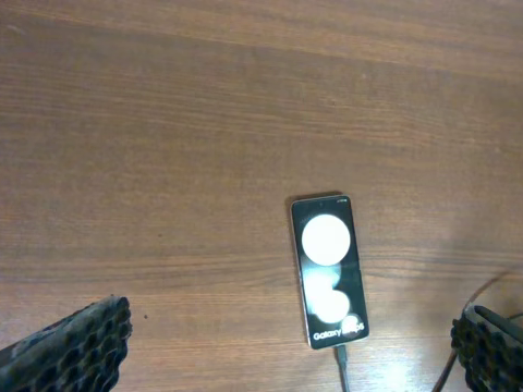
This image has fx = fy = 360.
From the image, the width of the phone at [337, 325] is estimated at 6.8cm.
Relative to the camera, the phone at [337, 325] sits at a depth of 39.5cm.
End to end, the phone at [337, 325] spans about 16.7cm.
